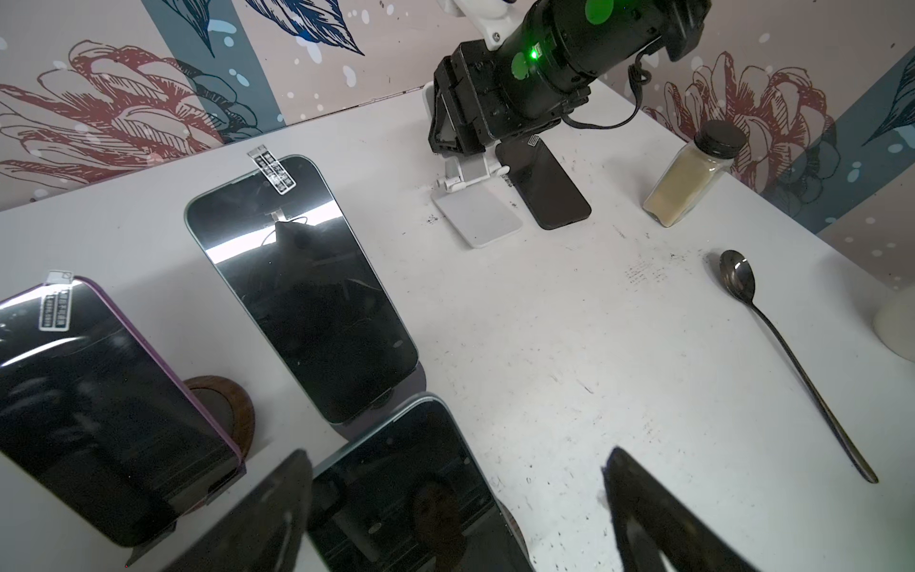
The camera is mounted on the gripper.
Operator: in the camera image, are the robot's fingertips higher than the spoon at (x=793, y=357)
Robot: no
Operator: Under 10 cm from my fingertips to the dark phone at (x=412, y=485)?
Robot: yes
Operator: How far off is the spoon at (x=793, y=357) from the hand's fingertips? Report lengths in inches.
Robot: approx. 15.4 in
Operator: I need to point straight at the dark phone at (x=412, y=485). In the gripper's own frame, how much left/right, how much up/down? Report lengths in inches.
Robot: left by 0.7 in; down by 2.0 in
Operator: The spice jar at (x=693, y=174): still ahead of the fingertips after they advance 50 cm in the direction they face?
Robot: no
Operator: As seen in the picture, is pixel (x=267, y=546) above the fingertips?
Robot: no
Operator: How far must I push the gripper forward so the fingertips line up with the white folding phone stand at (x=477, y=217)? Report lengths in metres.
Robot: approx. 0.313 m
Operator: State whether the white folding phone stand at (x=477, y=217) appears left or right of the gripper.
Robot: right
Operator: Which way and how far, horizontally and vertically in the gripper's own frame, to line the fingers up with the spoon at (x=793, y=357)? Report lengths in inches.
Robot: right by 12.8 in; down by 4.5 in
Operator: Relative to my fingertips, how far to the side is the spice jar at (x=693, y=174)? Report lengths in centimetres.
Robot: right by 25.1 cm
